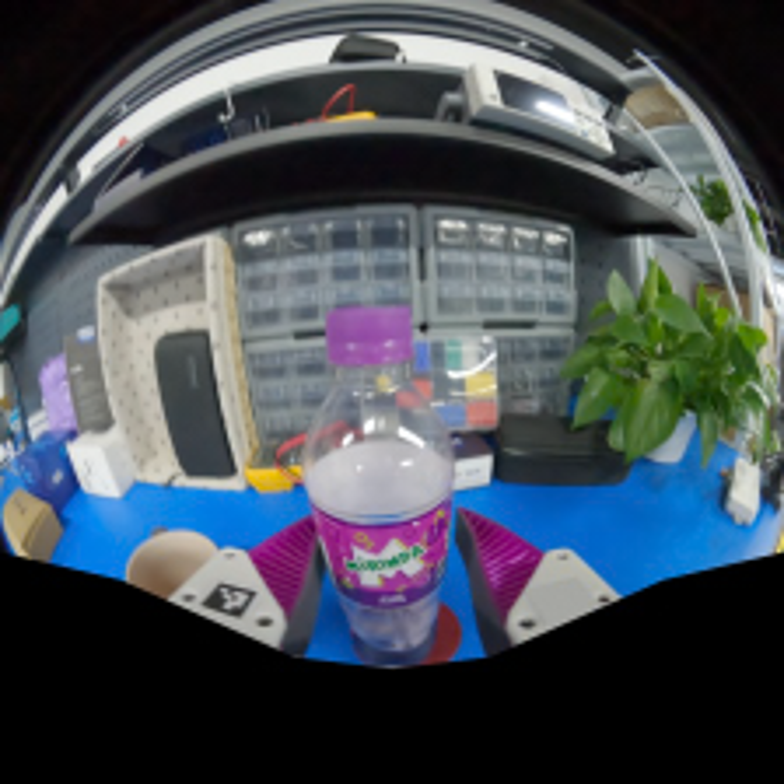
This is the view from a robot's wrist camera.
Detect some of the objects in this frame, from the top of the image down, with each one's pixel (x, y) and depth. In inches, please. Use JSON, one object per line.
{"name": "black case", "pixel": [187, 379], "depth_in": 13.1}
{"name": "black case", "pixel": [526, 446], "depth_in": 13.9}
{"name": "white box", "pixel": [470, 456], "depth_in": 14.6}
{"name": "red coaster", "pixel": [442, 649], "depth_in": 6.6}

